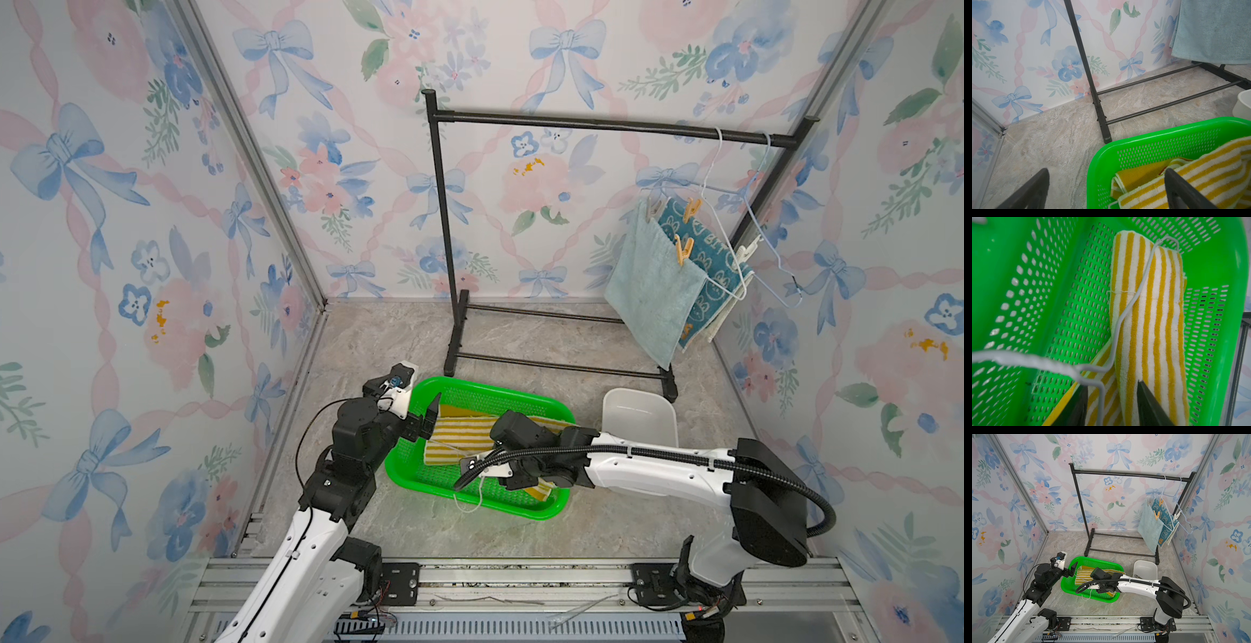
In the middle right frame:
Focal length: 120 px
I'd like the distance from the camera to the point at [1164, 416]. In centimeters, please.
About 6.0 centimeters from the camera.

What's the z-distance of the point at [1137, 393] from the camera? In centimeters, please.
Close to 9.3 centimeters.

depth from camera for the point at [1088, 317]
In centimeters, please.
Estimated at 16.6 centimeters.

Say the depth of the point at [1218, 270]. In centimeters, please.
Its depth is about 18.2 centimeters.

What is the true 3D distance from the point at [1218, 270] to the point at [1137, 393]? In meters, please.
Approximately 0.218 meters.

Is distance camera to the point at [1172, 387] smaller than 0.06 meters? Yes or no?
no

